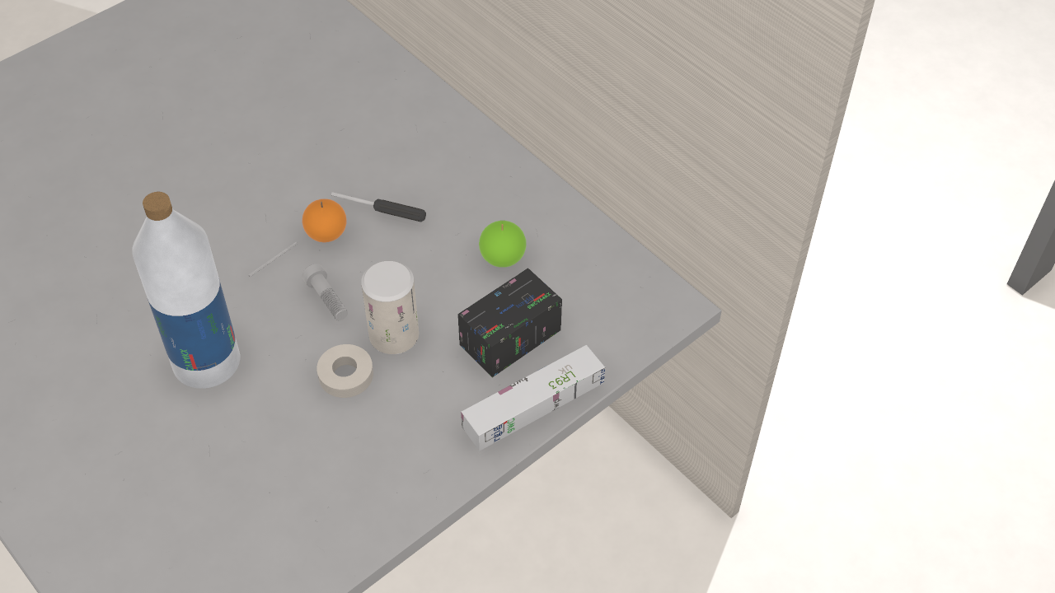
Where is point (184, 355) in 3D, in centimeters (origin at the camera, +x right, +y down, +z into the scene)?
(-42.7, 7.3, 168.4)

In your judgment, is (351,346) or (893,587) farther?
(893,587)

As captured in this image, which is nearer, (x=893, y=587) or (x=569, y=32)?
(x=569, y=32)

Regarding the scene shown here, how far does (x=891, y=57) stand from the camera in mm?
3225

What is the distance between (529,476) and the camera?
2.515 meters

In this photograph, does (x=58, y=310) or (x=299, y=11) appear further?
(x=299, y=11)

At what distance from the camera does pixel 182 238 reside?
155.0 cm

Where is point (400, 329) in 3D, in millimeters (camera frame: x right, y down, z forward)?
(-162, 42, 1732)

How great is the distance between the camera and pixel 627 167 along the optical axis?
2.094m

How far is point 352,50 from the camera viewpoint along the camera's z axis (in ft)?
7.006

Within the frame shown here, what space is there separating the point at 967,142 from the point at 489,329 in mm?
1739

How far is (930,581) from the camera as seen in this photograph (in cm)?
239.0

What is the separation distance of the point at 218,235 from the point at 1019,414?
5.193ft

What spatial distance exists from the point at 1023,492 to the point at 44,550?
5.713 ft

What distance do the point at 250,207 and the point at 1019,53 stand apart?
2092 mm

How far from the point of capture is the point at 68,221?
191.4 centimetres

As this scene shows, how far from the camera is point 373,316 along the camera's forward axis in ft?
5.626
